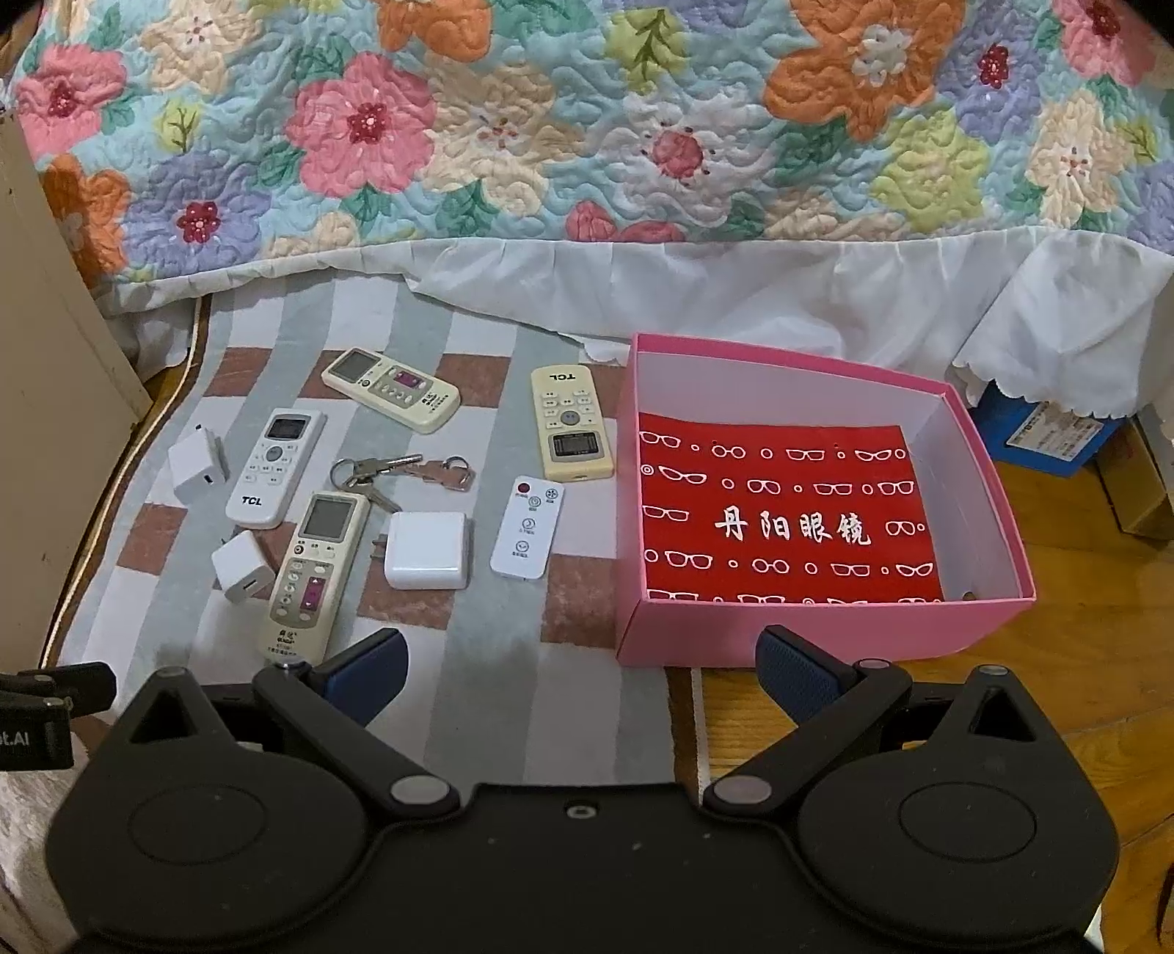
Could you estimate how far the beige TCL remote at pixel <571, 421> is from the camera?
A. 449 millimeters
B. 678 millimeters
A
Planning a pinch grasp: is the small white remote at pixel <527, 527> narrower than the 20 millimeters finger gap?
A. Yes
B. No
B
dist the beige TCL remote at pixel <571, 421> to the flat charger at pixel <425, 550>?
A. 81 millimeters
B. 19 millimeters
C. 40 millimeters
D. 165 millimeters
D
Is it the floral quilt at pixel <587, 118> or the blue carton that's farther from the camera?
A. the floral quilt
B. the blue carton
B
